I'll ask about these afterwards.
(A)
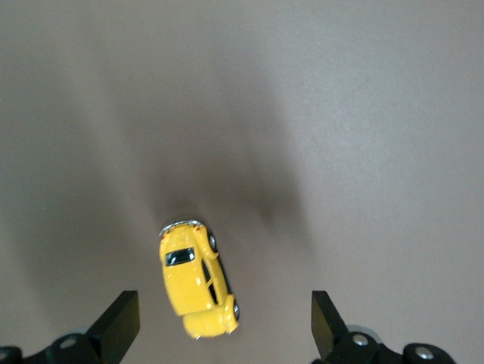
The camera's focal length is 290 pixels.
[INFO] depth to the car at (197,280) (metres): 0.23
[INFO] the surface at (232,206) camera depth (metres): 0.25
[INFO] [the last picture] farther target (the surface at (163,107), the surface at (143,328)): surface at (143,328)
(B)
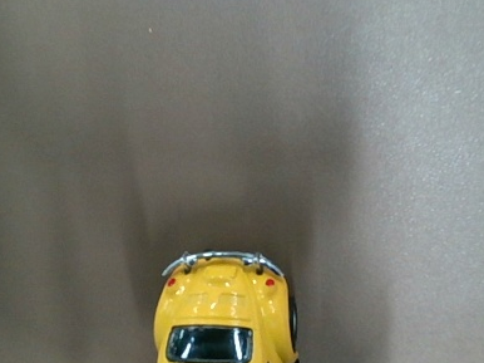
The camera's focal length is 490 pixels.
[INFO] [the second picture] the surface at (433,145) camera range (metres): 0.15
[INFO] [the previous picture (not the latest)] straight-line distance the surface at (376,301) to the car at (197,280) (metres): 0.16
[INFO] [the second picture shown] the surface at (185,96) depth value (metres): 0.16
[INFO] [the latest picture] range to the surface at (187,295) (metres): 0.14
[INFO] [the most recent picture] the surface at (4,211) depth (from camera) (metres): 0.18
